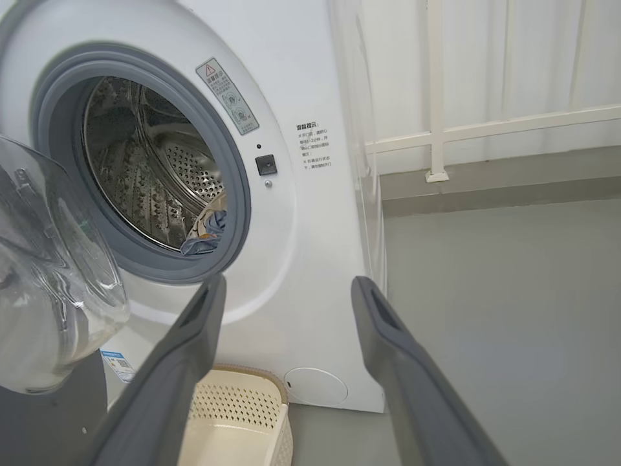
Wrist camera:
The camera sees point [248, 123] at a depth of 33.0 cm.
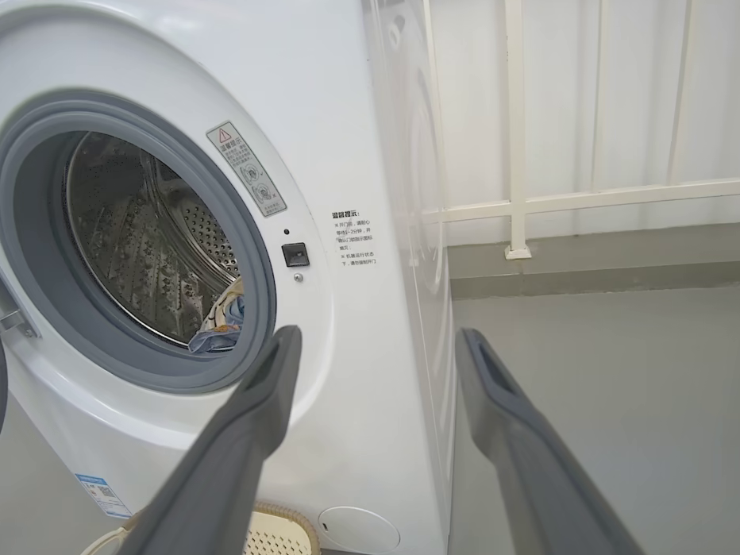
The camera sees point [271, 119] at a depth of 27.5 cm.
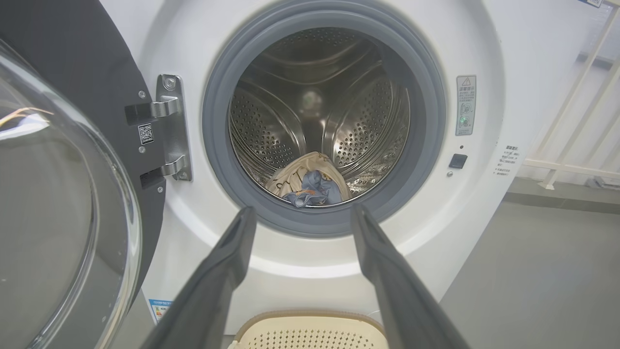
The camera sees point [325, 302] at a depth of 43.5 cm.
